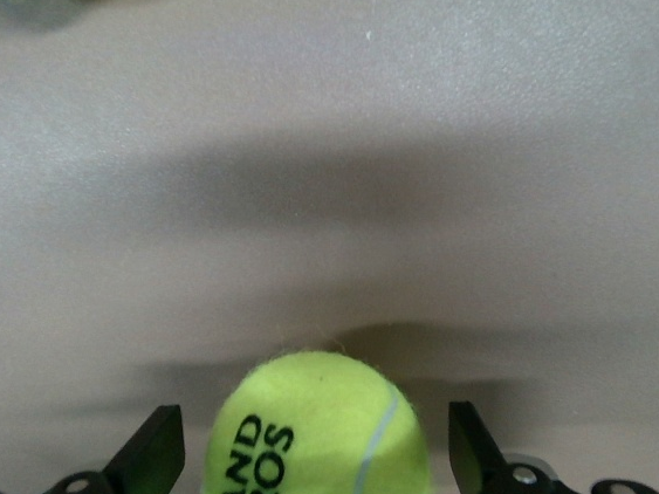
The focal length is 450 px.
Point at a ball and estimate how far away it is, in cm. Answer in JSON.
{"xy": [316, 441], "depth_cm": 11.4}
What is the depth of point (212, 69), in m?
0.14
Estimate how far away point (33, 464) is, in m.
0.20
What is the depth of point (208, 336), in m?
0.17
